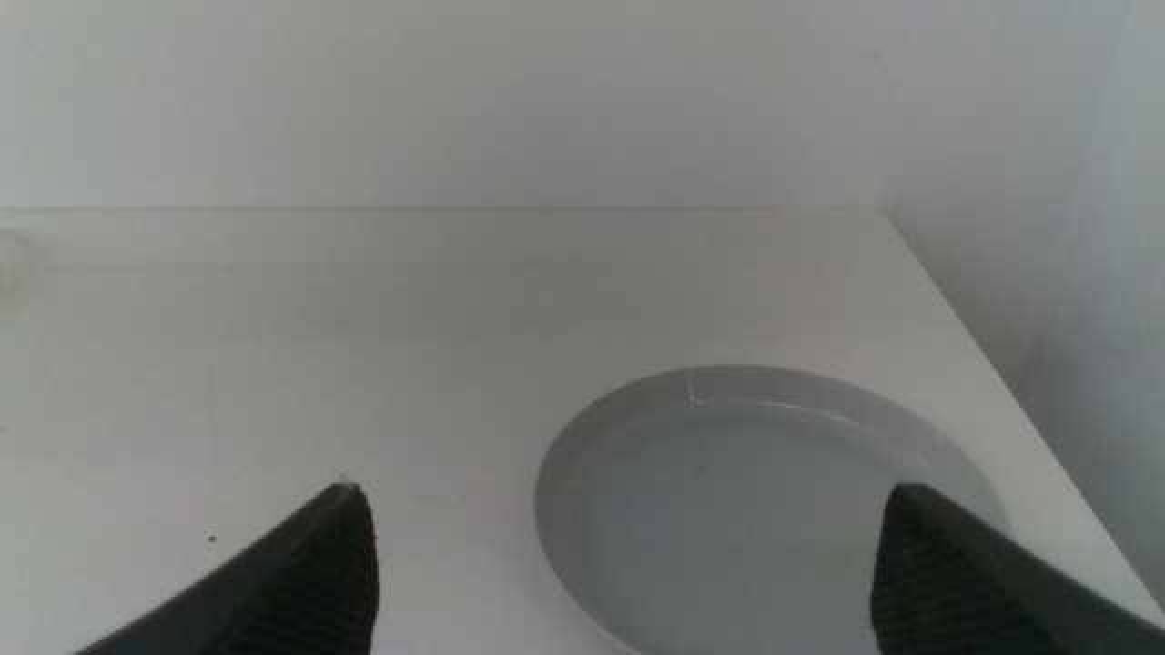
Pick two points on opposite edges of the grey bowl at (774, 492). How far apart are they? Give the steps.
Physical span ≈ 18.9 cm
Opposite edges: (536, 510), (1003, 510)
Apparent span = 1003 - 536 = 467 px
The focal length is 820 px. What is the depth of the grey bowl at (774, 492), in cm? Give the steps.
Depth = focal length · physical span / apparent span = 820 · 18.9 / 467 = 33.2 cm
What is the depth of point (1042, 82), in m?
0.576
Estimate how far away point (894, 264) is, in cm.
55.2
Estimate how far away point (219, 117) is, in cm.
59.6
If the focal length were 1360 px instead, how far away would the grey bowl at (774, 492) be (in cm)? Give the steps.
Depth = focal length · physical span / apparent span = 1360 · 18.9 / 467 = 55.0 cm
